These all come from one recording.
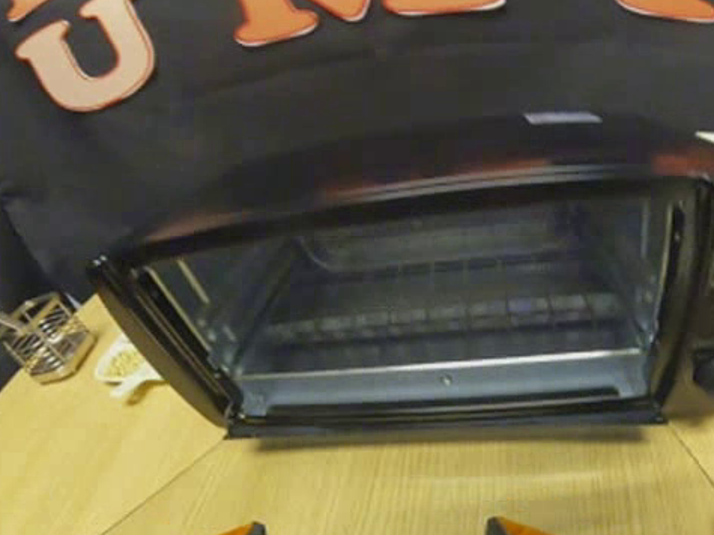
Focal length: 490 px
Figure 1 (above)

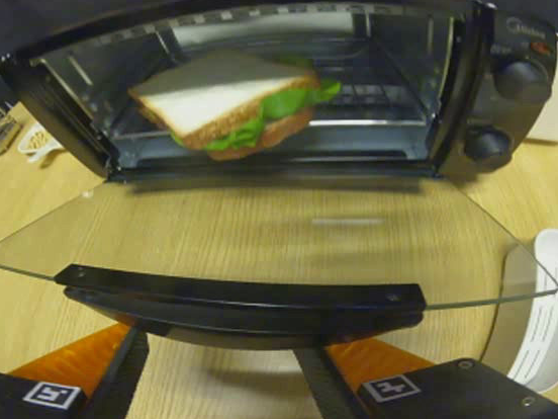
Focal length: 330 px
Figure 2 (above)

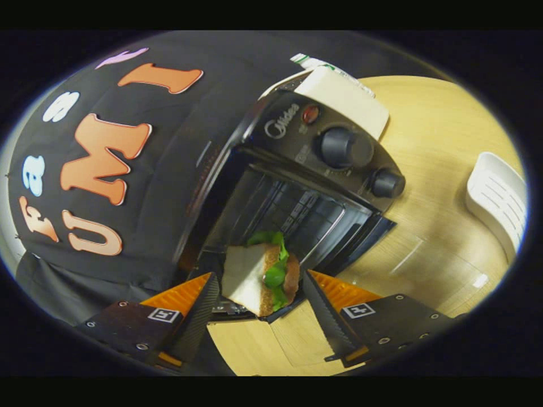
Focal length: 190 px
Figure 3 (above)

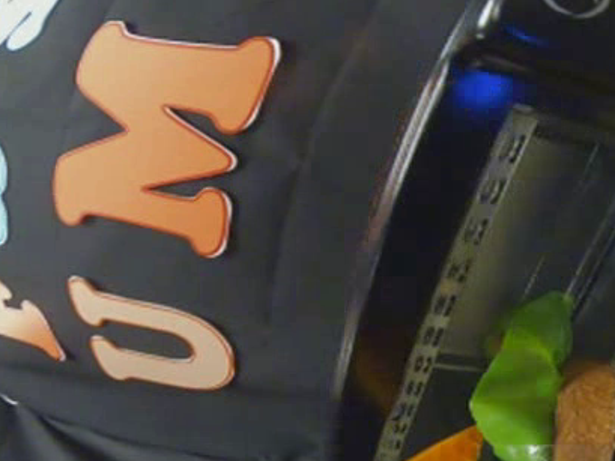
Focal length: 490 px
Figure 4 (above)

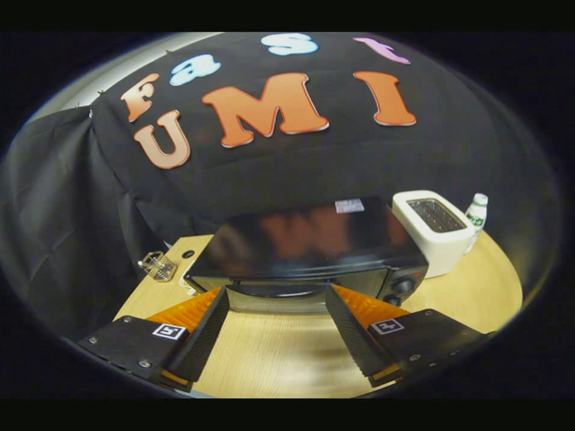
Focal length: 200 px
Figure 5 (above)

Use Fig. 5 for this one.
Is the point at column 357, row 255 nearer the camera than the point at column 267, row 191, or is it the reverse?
Looks like the point at column 357, row 255.
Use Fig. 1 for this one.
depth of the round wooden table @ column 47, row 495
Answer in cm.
The camera is 37.4cm from the round wooden table @ column 47, row 495.
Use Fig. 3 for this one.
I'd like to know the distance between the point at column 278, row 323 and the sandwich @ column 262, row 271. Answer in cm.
I get 18.1cm.
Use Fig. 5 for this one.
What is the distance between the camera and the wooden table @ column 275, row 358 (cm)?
Close to 27.7cm.
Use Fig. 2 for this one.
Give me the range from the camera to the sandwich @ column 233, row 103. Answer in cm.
It's 22.5cm away.
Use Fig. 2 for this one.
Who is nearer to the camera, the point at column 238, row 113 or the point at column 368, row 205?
That's the point at column 238, row 113.
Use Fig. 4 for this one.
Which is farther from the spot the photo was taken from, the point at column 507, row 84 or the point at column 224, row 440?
Probably the point at column 224, row 440.
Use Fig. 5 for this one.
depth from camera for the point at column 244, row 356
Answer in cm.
The point at column 244, row 356 sits about 28.9cm away.
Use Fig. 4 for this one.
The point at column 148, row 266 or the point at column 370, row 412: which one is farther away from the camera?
It's the point at column 148, row 266.
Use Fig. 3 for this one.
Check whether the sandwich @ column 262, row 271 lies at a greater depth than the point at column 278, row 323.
No.
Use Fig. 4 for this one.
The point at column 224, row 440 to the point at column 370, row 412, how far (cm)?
Roughly 73.9cm in a straight line.
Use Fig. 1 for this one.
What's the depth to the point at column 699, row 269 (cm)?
Somewhere near 18.8cm.
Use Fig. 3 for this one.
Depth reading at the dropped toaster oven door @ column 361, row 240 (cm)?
Looks like 19.4cm.
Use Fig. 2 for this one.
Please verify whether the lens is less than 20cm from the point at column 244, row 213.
No.
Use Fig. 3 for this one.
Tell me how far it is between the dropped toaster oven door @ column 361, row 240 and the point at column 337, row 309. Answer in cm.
Around 13.4cm, point to point.
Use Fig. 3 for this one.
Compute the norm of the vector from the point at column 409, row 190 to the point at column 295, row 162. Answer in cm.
Around 16.2cm.
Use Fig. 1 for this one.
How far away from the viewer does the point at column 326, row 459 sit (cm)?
32.6cm.
